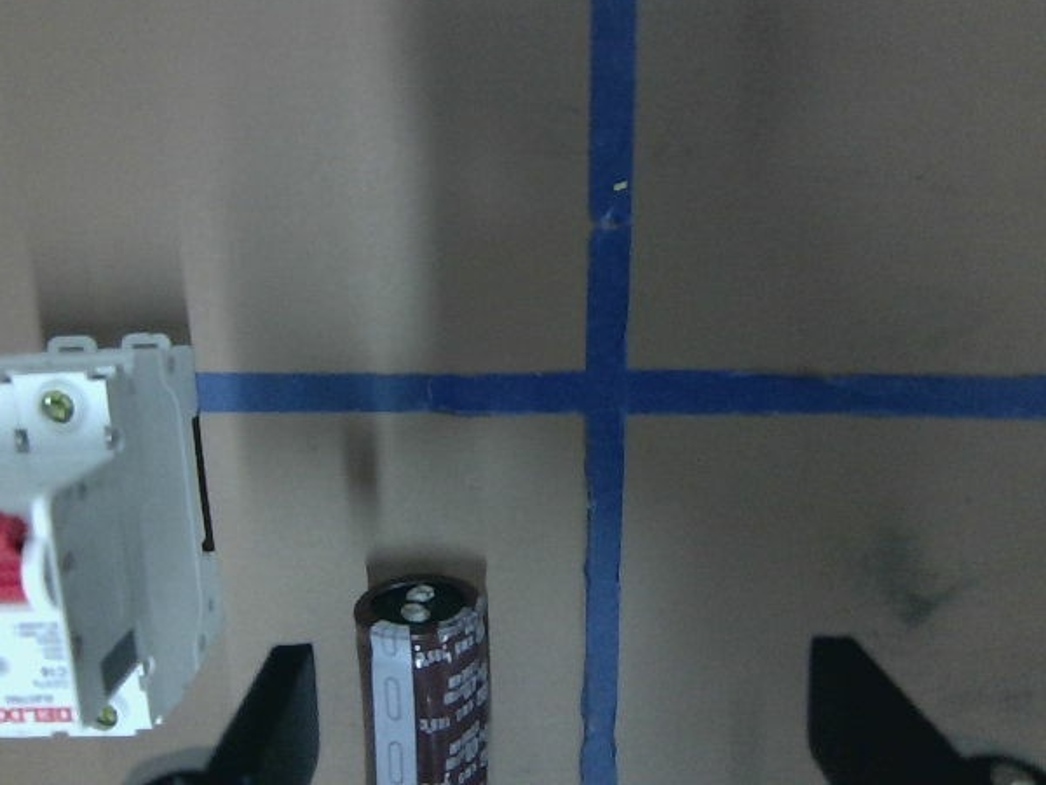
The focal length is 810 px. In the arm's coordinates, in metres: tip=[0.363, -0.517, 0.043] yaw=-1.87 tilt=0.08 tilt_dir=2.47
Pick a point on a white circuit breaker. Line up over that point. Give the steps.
White circuit breaker: at (75, 593)
Going straight down, the gripper lands at: (547, 564)
Gap right in the image ~ -0.086 m
Gap up in the image ~ 0.021 m, after correcting for the viewing angle (in raw pixels, the point is below the landing spot)
Image right, in the arm's axes = (cos(yaw), sin(yaw)) = (cos(-1.87), sin(-1.87)) = (-0.295, -0.956)
Image up, in the arm's axes = (-sin(yaw), cos(yaw)) = (0.956, -0.295)
Move = gap right * image right + gap up * image up = -0.086 * (-0.295, -0.956) + 0.021 * (0.956, -0.295) = (0.045, 0.076) m
Target = tip + move = (0.363, -0.517) + (0.045, 0.076) = (0.408, -0.441) m
Length of the move = sqrt(0.045**2 + 0.076**2) = 0.088 m
Lined up before the move (within 0.02 m)? 0.088 >= 0.02, so no
